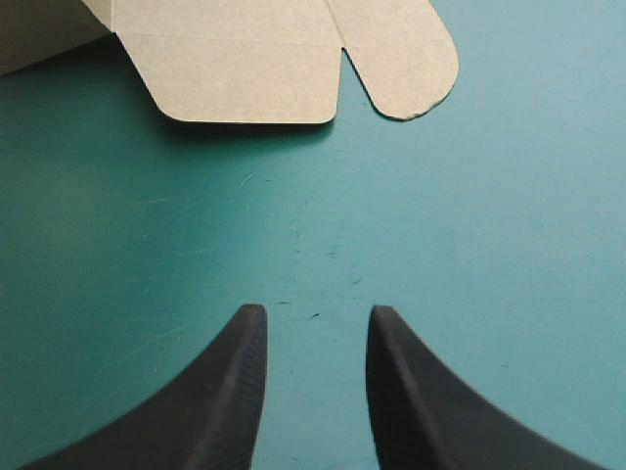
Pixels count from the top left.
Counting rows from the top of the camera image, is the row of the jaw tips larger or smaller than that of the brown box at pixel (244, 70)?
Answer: Larger
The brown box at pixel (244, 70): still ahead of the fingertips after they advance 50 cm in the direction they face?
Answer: No
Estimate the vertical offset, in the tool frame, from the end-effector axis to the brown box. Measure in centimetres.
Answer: Up 4.4 cm
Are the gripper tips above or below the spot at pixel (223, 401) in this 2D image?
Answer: Above
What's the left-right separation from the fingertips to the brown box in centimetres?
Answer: Left 5.4 cm
